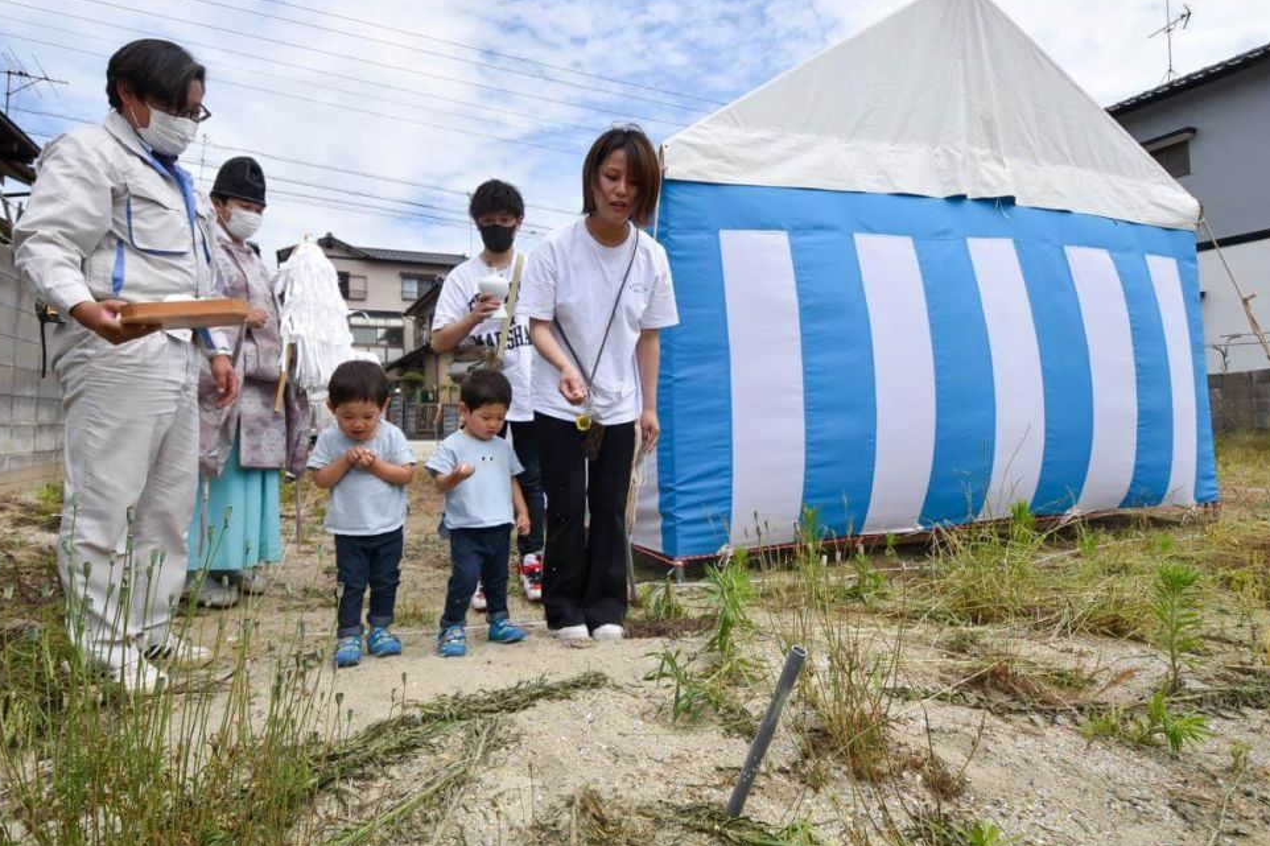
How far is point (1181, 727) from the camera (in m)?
1.71
